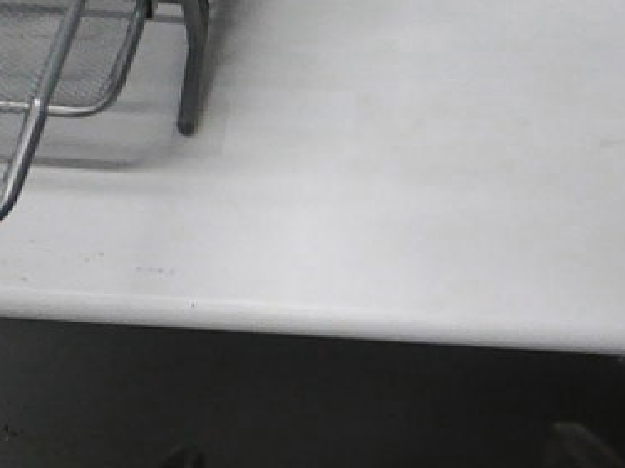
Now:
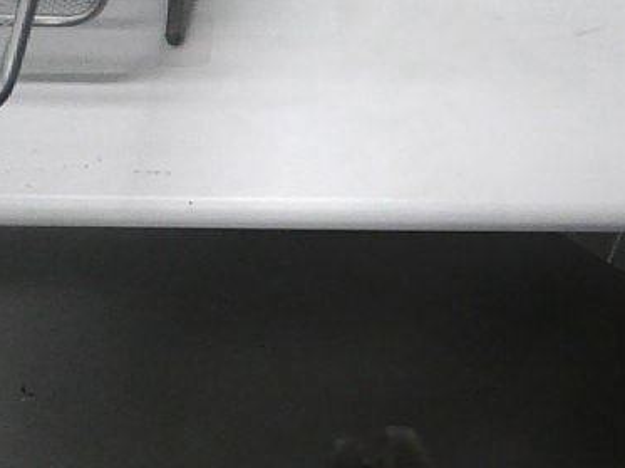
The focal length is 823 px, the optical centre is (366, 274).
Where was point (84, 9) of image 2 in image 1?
[95, 100]
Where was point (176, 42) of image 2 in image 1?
[188, 132]
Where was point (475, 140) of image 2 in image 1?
[490, 253]
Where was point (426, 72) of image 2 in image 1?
[443, 177]
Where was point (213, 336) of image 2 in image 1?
[205, 382]
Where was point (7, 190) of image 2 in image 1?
[4, 282]
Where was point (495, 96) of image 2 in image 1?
[513, 207]
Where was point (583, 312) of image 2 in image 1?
[582, 378]
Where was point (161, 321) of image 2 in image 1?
[153, 364]
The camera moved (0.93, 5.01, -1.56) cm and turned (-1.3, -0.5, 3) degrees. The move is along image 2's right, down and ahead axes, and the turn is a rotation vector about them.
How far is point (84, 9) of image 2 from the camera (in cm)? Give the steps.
Same point in image 1: (95, 100)
Lens distortion: small
Corrected for the turn = (95, 100) rotated by (1.3, 0.5, -3) degrees = (92, 95)
Disparity in y = 95 - 9 = 86 px
Pixels from centre = 95 - 274 = -179 px
Depth = (focal length * move down - pixels from centre * move ahead) / disparity = (823 * 5.01 - (-179) * (-1.56)) / 86 = (4123.23 - 279.24) / 86 = 3843.99 / 86 = 44.7 cm
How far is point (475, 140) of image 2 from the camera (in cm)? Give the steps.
Same point in image 1: (490, 253)
Lens distortion: small
Corrected for the turn = (490, 253) rotated by (1.3, 0.5, -3) degrees = (496, 228)
Disparity in y = 228 - 140 = 88 px
Pixels from centre = 228 - 274 = -46 px
Depth = (focal length * move down - pixels from centre * move ahead) / disparity = (823 * 5.01 - (-46) * (-1.56)) / 88 = (4123.23 - 71.76) / 88 = 4051.47 / 88 = 46.0 cm
